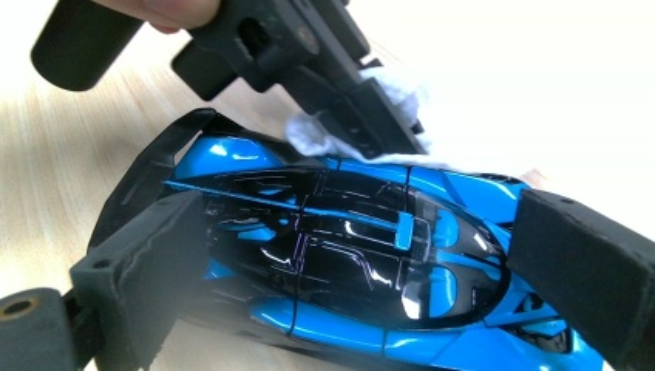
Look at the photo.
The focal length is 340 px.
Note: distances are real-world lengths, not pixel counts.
Question: distance between the point at [319, 334] and the point at [510, 309]?
Answer: I get 5.1 cm.

Question: How much further from the lens than the point at [376, 309] is the point at [558, 87]?
Answer: 8.7 cm more distance.

Question: Out of the point at [510, 309] and the point at [461, 141], which one is the farther away?
Answer: The point at [461, 141] is further.

